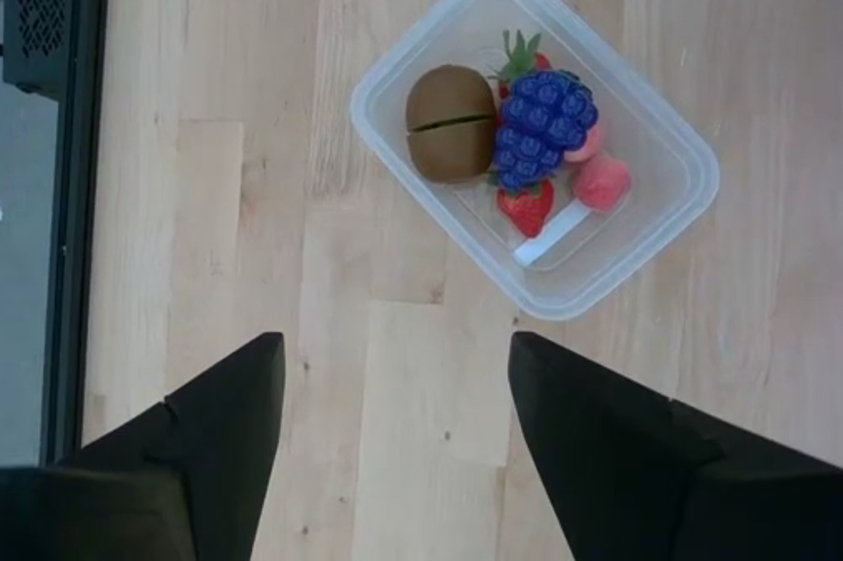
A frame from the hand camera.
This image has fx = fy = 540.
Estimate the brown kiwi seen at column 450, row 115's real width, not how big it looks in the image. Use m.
Around 0.048 metres across.
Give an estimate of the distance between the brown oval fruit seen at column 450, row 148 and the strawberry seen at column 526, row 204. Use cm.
That's roughly 5.4 centimetres.
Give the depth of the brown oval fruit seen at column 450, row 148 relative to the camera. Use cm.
Somewhere near 29.6 centimetres.
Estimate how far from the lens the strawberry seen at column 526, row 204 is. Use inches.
Around 11.9 inches.
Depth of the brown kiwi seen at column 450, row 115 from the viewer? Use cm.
About 29.0 centimetres.
